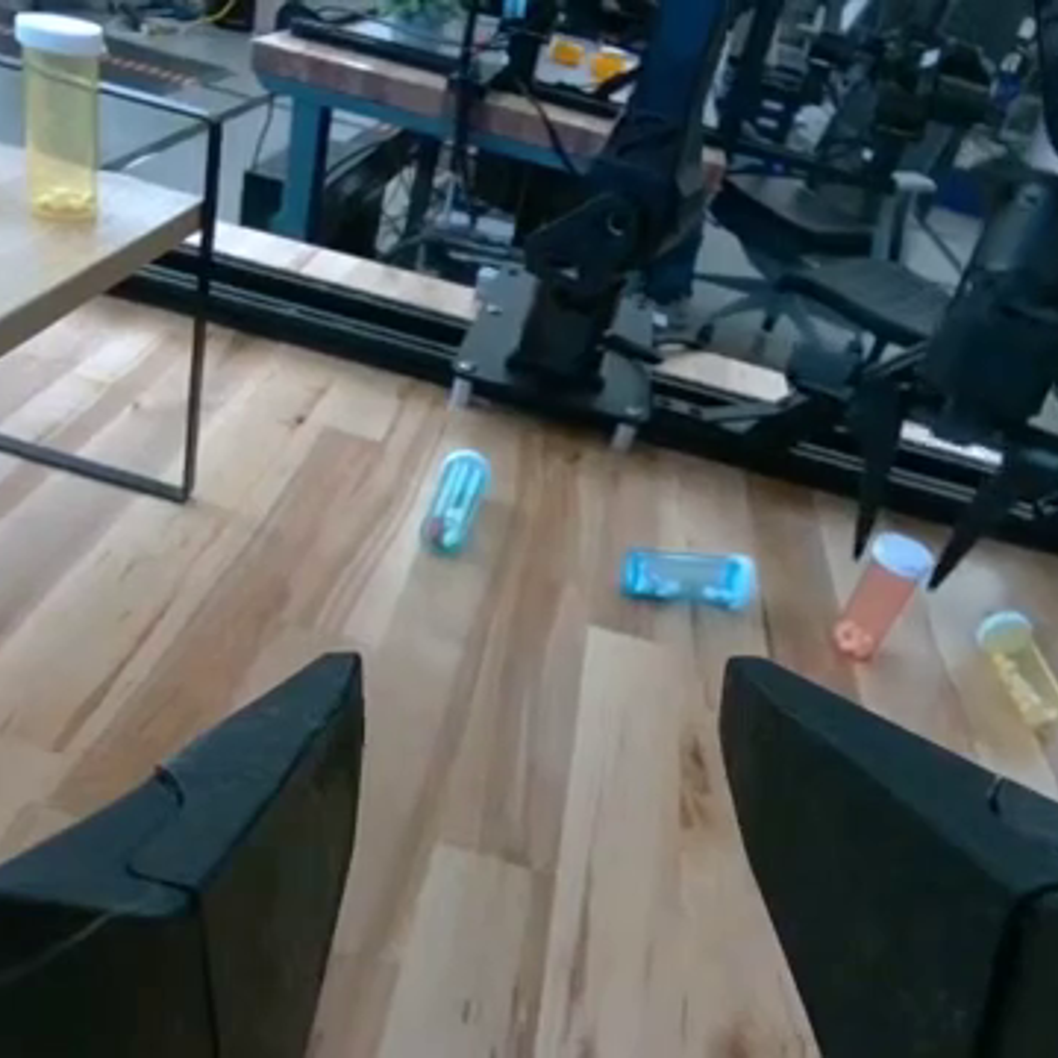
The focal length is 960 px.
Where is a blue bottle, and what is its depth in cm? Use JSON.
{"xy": [665, 574], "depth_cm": 47.0}
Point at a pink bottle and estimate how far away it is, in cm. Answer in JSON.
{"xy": [900, 559], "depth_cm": 43.7}
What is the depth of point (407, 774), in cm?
34.9
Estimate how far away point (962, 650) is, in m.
0.49
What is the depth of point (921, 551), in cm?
44.2
